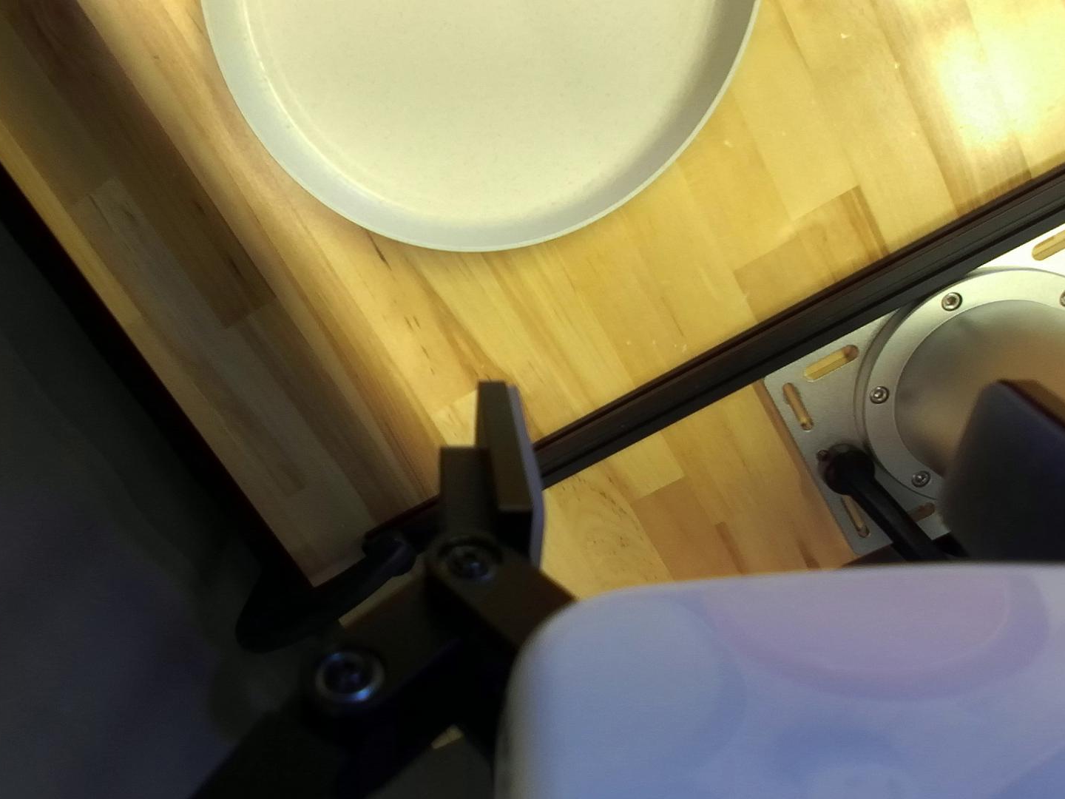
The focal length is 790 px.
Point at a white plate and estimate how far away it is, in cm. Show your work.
Location: (472, 120)
Endpoints: (250, 125), (700, 125)
Size in the image = 700 - 250 = 450 px
True size ~ 21.2 cm
Depth = focal length * true size / size in the image = 790 * 21.2 / 450 = 37.2 cm
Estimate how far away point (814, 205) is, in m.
0.39
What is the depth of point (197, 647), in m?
0.47
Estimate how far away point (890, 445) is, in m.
0.42
